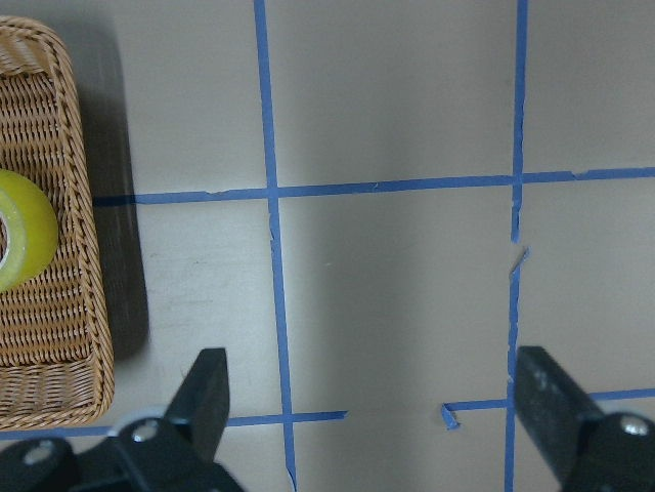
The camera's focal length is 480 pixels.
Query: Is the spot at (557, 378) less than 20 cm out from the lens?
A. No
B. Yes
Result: B
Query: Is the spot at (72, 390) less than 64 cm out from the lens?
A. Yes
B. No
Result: A
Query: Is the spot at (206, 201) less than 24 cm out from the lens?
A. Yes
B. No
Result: B
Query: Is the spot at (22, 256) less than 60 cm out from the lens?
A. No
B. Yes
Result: B
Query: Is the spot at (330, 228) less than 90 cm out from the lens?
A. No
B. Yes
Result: B
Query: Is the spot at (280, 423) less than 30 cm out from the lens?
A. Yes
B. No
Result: B
